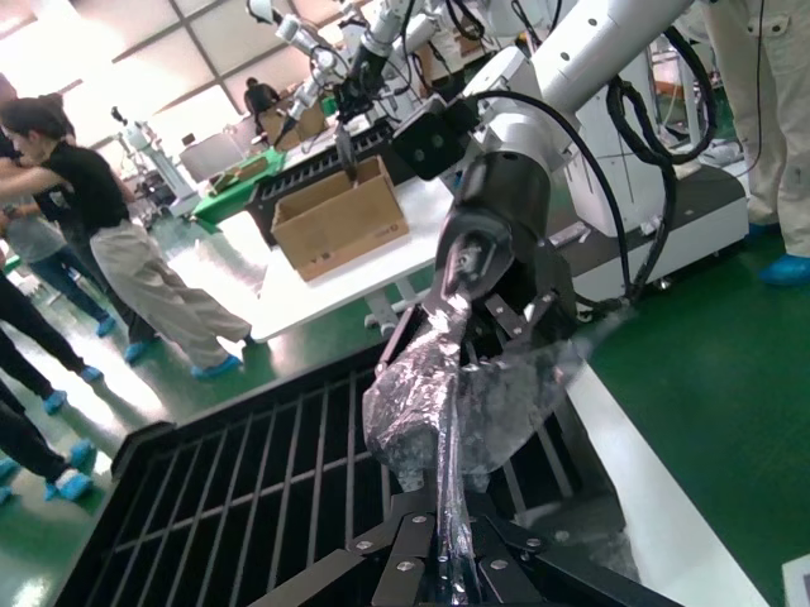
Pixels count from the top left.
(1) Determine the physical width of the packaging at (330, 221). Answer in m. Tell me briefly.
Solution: 0.30 m or so.
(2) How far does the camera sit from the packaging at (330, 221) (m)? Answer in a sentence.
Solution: I'd say 1.22 m.
